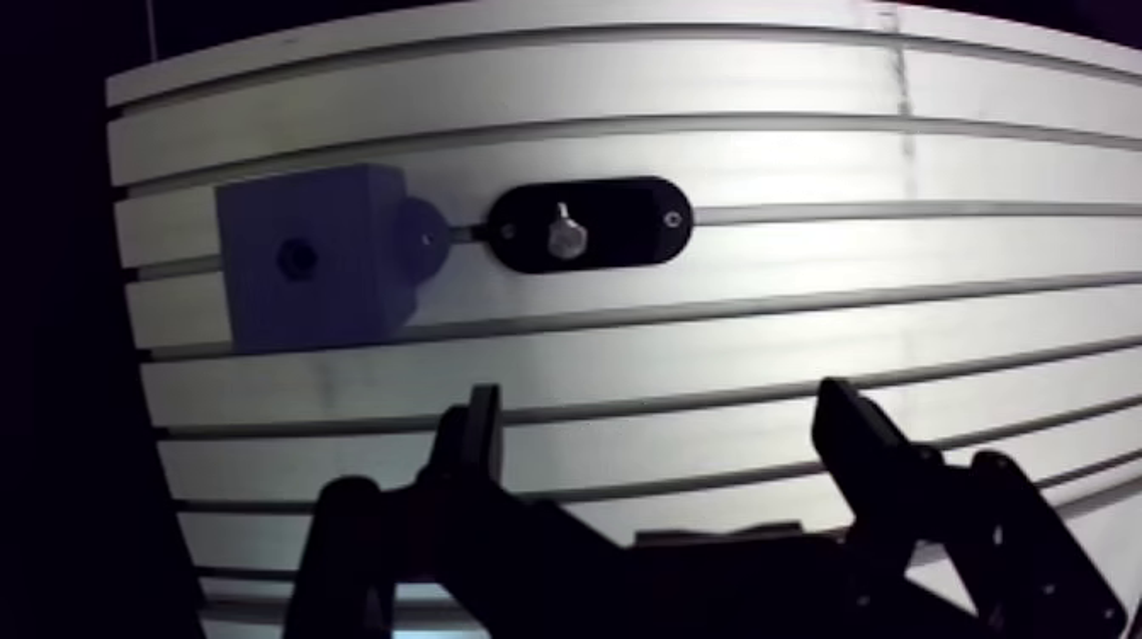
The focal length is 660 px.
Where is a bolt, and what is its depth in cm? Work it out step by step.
Pixel: (563, 235)
Opposite edges: (567, 213), (567, 260)
Size in pixels = 260 - 213 = 47 px
Physical size ≈ 2.1 cm
Depth = focal length · physical size / size in pixels = 660 · 2.1 / 47 = 29.5 cm
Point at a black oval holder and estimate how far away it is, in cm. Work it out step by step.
Pixel: (629, 223)
Opposite edges: (582, 180), (587, 269)
Size in pixels = √((587 - 582)² + (269 - 180)²) = 89 px
Physical size ≈ 4.4 cm
Depth = focal length · physical size / size in pixels = 660 · 4.4 / 89 = 32.6 cm
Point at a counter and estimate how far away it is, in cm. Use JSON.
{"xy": [714, 366], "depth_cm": 34.9}
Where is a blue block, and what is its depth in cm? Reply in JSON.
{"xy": [306, 257], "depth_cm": 27.0}
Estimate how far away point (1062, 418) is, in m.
0.366
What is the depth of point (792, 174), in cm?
32.8
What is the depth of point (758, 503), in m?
0.365
